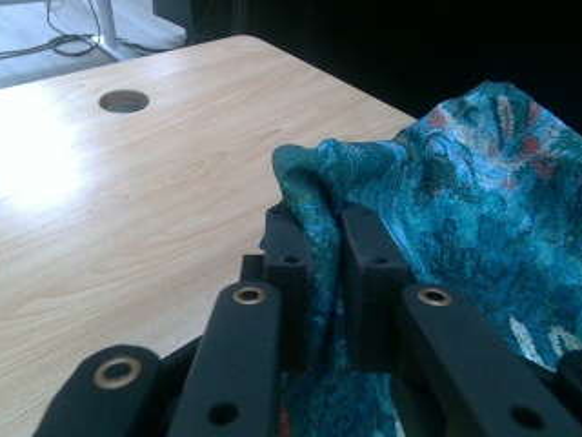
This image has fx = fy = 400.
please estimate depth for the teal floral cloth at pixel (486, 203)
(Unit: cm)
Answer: 16.1
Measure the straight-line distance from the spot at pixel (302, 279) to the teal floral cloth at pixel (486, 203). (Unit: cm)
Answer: 11.3
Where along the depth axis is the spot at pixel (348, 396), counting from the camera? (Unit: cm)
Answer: 9.2
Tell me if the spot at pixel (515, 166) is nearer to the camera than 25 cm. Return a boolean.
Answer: true
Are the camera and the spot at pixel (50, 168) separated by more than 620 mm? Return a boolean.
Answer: false
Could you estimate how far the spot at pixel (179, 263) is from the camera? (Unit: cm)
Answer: 26.4
